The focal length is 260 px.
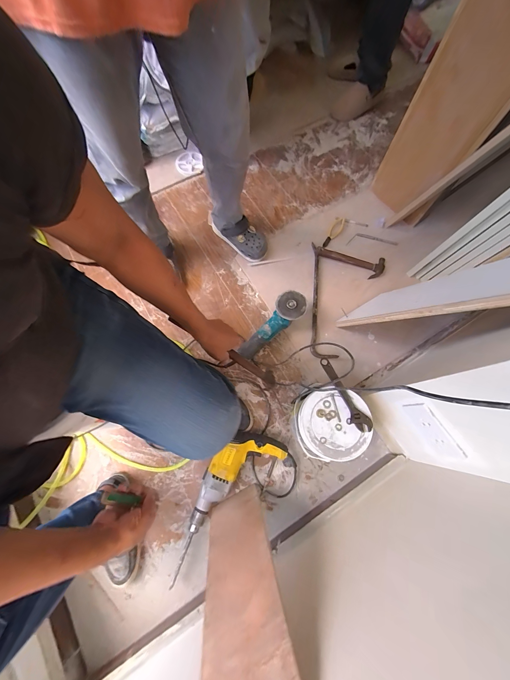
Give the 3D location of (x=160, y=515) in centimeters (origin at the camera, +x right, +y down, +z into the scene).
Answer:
(-27.2, 50.3, 74.3)

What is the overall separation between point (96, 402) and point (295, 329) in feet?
2.10

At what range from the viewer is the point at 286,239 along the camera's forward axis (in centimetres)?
100.3

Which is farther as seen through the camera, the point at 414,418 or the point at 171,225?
the point at 171,225

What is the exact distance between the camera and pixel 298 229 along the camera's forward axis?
1.01 metres

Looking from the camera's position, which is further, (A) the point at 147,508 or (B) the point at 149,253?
(A) the point at 147,508

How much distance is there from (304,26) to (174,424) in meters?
1.79

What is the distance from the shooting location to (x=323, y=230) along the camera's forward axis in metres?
1.00

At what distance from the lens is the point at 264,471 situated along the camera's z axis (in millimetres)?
770

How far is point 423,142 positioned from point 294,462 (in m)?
1.24

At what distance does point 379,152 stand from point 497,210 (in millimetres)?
612

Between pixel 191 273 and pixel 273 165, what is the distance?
0.62 meters

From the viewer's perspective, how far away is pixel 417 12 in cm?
133.5

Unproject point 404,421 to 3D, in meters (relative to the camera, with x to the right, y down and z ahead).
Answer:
(0.361, 0.196, 0.624)

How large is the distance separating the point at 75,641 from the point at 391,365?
3.732ft

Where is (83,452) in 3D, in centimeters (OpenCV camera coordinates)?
(-52.5, 34.6, 79.3)

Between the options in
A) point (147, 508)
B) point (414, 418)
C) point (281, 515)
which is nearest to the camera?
point (147, 508)

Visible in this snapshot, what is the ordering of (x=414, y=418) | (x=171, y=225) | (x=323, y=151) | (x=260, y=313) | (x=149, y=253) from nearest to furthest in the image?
(x=149, y=253)
(x=414, y=418)
(x=260, y=313)
(x=171, y=225)
(x=323, y=151)

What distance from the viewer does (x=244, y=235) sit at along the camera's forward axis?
93.5cm

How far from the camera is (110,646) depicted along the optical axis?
25.22 inches

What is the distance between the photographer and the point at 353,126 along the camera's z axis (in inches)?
45.96

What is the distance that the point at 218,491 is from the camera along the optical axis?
0.70 metres

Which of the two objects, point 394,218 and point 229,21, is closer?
point 229,21
